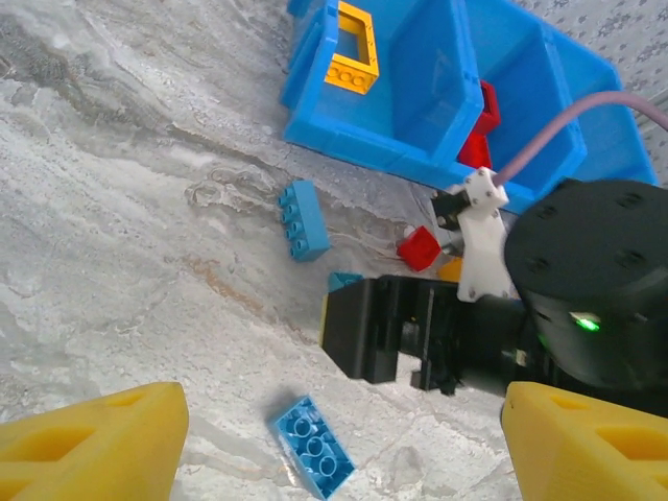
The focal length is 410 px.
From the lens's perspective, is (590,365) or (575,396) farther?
(590,365)

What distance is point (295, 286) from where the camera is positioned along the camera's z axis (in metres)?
0.347

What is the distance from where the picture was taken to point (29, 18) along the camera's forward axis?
1.056 ft

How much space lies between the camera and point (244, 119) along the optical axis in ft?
1.259

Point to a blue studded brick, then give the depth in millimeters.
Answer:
(313, 458), 285 millimeters

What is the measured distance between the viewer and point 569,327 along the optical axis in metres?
0.141

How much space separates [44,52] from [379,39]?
0.358 m

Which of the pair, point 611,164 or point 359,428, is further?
point 611,164

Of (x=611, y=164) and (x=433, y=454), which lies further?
(x=611, y=164)

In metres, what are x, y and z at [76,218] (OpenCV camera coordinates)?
(-0.185, -0.023, 0.286)

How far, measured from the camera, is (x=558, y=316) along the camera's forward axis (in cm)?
14.0

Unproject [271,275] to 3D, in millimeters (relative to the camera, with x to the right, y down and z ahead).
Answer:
(-56, 20, 341)

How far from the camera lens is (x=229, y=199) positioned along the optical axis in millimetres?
347

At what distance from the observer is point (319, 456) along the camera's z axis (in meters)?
0.285

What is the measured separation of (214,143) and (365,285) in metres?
0.209

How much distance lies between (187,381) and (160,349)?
0.029 meters

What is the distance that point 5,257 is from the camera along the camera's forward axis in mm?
259

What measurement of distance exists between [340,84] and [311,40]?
9.8 cm
